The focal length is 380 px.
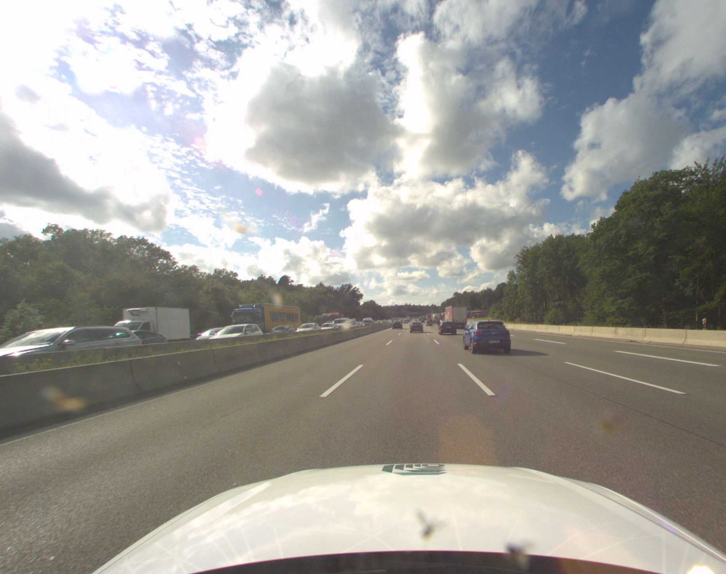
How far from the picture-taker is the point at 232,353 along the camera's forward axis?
13.8m

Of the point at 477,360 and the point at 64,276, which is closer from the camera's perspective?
the point at 477,360

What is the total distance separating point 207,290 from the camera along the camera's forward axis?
7616 centimetres

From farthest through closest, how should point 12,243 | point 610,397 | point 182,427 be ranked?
point 12,243, point 610,397, point 182,427

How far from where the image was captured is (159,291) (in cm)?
5741

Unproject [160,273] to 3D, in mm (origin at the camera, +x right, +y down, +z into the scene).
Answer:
(-31877, -1868, 66072)

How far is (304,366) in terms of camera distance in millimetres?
13918

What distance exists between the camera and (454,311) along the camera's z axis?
62401 millimetres

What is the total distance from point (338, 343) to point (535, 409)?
22.3 meters

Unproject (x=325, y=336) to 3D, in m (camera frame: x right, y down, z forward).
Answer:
(-2.48, 3.54, 27.39)

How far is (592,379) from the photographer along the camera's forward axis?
863cm

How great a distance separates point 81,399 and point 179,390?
207 cm

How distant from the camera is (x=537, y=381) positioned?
8640mm

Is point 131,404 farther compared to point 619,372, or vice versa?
point 619,372

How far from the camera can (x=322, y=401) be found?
737cm

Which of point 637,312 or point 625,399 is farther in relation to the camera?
point 637,312

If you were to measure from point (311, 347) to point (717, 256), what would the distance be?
1942 inches

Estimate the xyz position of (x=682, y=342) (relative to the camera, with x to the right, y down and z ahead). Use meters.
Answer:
(16.75, 2.80, 17.97)

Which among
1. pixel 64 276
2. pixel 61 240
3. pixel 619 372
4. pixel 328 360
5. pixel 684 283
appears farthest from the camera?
pixel 61 240

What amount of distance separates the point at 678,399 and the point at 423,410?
4.63m

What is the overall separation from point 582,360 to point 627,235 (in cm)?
4739

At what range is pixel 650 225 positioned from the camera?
4645 centimetres

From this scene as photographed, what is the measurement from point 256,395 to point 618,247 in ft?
194
